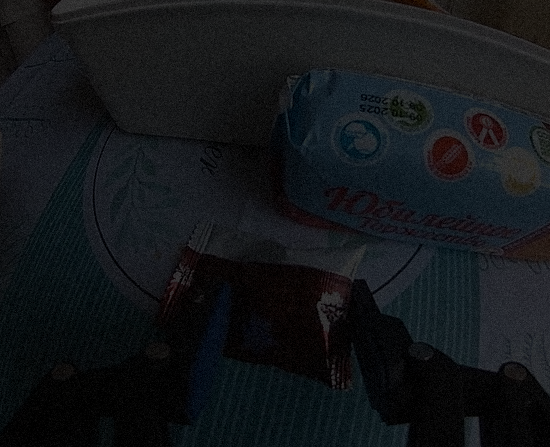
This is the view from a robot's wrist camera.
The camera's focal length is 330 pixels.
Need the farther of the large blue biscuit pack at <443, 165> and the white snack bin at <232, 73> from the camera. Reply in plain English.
Depth comparison of the large blue biscuit pack at <443, 165> and the white snack bin at <232, 73>: the farther is the white snack bin.
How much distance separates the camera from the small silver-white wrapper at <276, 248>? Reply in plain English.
Along the camera's viewing axis, the small silver-white wrapper at <276, 248> is 12.8 cm out.
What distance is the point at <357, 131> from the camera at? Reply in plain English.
Measured from the camera, the point at <357, 131> is 9.5 cm away.
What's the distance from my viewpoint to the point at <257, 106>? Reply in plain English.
The point at <257, 106> appears at a camera distance of 13.8 cm.
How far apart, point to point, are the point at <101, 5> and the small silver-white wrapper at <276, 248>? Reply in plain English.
The segment joining the point at <101, 5> and the small silver-white wrapper at <276, 248> has a length of 12.4 cm.
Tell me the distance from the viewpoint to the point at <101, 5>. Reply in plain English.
The depth of the point at <101, 5> is 9.8 cm.
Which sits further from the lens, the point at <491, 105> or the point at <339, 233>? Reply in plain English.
From the camera's viewpoint, the farther of the point at <339, 233> and the point at <491, 105> is the point at <339, 233>.
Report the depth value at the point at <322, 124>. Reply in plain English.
From the viewpoint of this photo, the point at <322, 124> is 9.7 cm away.
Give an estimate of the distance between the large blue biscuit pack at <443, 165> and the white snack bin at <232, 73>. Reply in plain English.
The segment joining the large blue biscuit pack at <443, 165> and the white snack bin at <232, 73> has a length of 8.7 cm.
